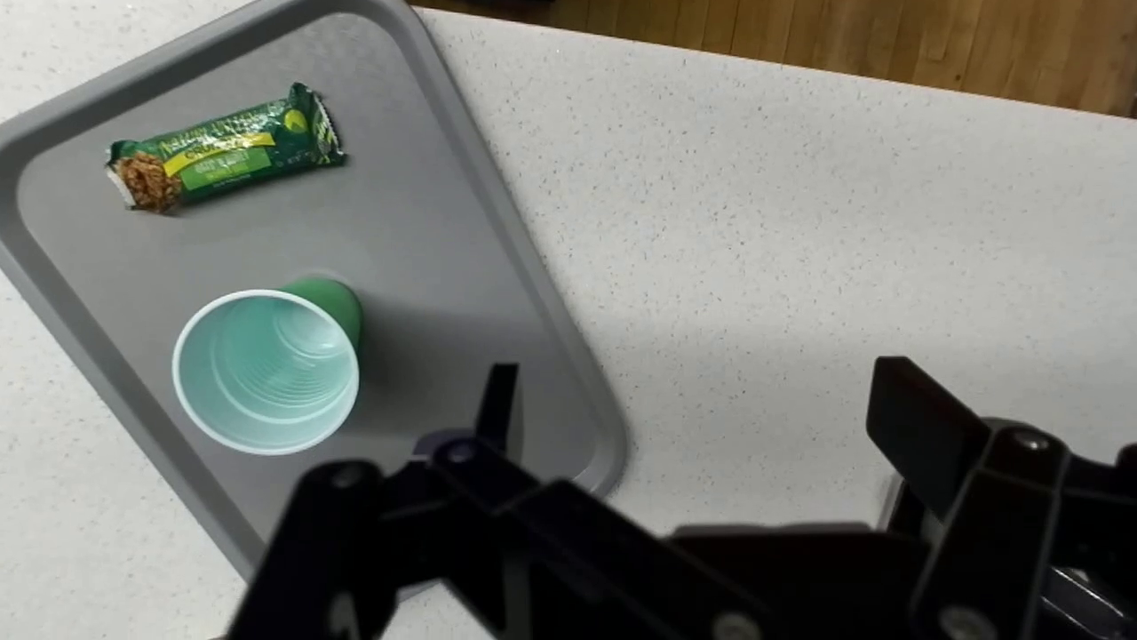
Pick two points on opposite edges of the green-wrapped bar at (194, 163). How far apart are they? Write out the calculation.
Actual size ≈ 13.4 cm
Edge pixels: (117, 189), (330, 119)
Size in the image = √((330 − 117)² + (189 − 119)²) = 224 px
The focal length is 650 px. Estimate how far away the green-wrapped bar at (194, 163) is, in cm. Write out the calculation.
Distance = focal length × actual size ÷ size in the image = 650 × 13.4 ÷ 224 = 38.9 cm
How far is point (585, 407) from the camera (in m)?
0.501
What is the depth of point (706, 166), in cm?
46.9
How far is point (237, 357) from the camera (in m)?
0.376
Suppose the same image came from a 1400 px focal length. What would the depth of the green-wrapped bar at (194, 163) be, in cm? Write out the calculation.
Distance = focal length × actual size ÷ size in the image = 1400 × 13.4 ÷ 224 = 83.8 cm
